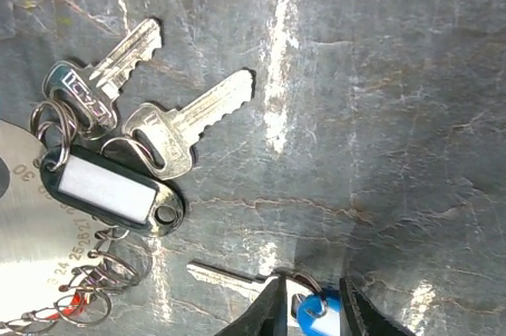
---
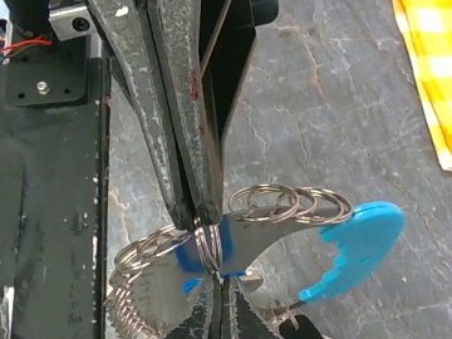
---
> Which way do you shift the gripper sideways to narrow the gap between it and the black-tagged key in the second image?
Right
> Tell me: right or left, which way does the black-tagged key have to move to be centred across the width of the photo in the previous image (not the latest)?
Right
